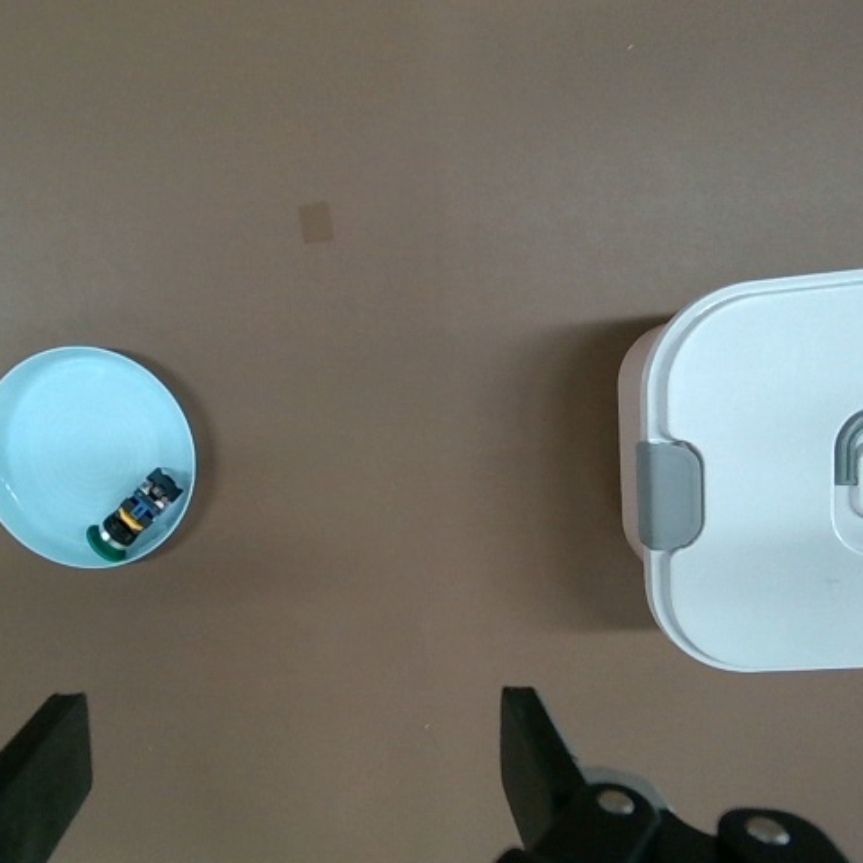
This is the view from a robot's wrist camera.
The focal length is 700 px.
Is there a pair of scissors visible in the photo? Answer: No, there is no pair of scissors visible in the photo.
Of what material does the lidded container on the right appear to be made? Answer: It appears to be made of plastic.
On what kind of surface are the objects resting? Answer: A plain brown, flat surface.
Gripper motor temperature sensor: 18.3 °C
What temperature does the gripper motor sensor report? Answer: 18.3 °C
How far is the box at (788, 468) from where the fingertips are? Answer in cm. Roughly is fine. Answer: 36 cm
